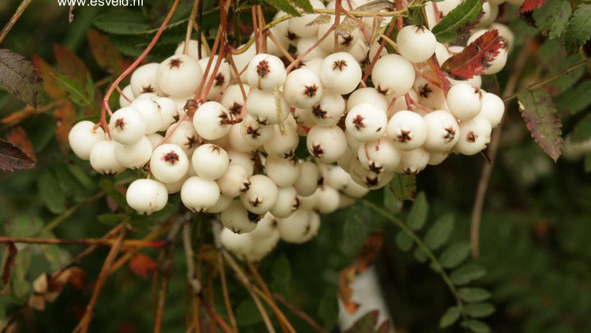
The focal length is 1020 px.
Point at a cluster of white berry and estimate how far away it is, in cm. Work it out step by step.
Pixel: (285, 107)
Edges: (92, 166), (505, 63)
Span in the image = sqrt((505 - 92)^2 + (166 - 63)^2) = 426 px
Actual span ≈ 9.4 cm
Distance = focal length * actual span / span in the image = 1020 * 9.4 / 426 = 22.5 cm
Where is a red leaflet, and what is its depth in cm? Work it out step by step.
Pixel: (474, 56)
Edges: (450, 74), (501, 37)
Span in the image = sqrt((501 - 450)^2 + (74 - 37)^2) = 63 px
Actual span ≈ 1.4 cm
Distance = focal length * actual span / span in the image = 1020 * 1.4 / 63 = 22.7 cm
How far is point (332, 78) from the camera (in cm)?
21.7
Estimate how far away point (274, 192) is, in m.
0.231
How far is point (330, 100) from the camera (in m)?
0.221
